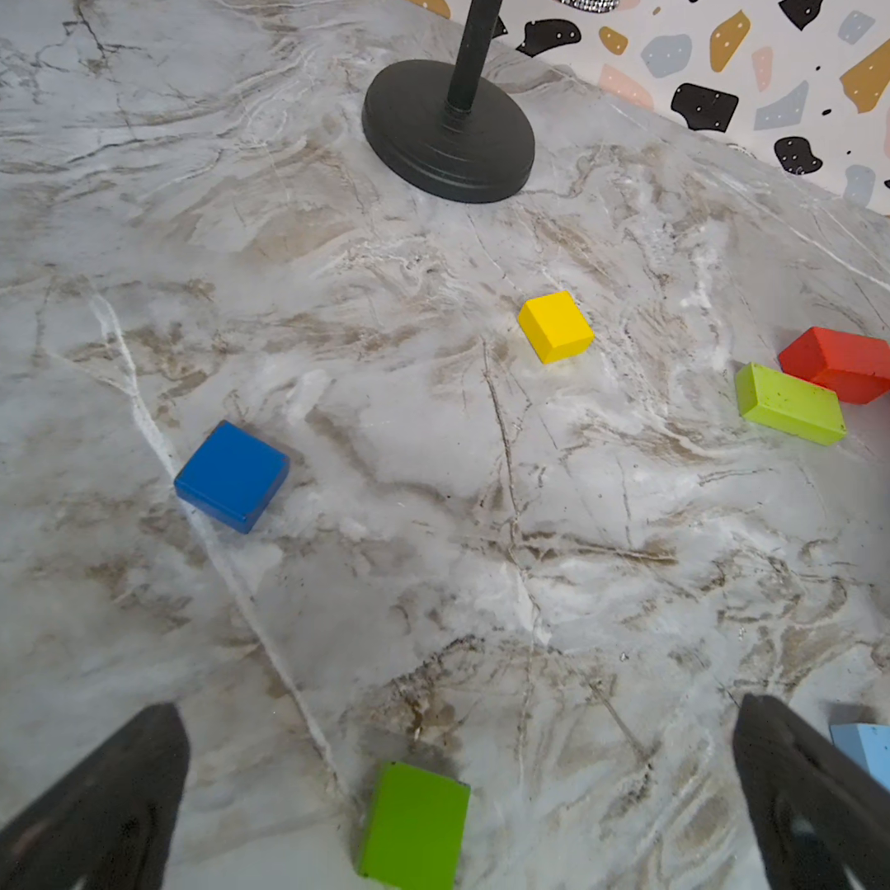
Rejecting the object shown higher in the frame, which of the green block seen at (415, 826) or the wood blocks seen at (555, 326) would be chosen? The green block.
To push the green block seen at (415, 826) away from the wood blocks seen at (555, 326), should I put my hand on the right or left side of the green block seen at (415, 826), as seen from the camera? Right.
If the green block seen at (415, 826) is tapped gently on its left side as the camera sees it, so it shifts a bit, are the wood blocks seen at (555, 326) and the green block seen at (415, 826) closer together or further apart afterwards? Closer together.
